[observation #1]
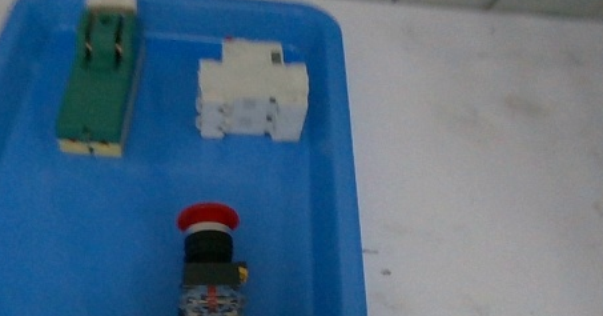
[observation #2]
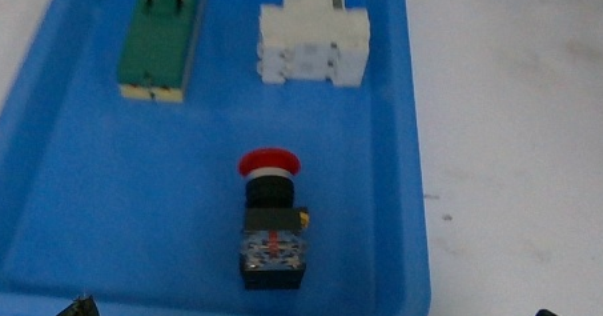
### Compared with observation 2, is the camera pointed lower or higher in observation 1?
higher

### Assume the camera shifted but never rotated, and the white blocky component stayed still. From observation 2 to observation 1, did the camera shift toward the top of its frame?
yes

